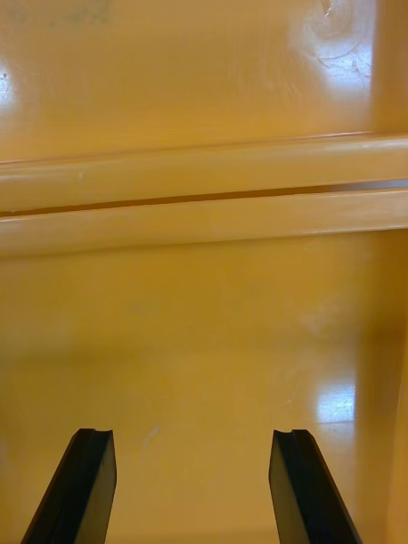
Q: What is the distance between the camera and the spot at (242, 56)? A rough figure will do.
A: About 17 centimetres.
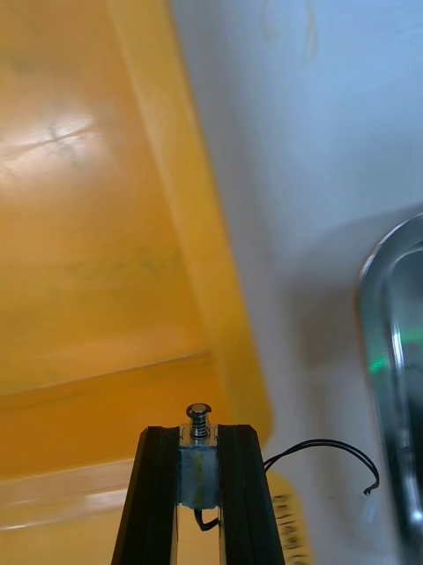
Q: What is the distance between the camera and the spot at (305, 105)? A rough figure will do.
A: About 16 centimetres.
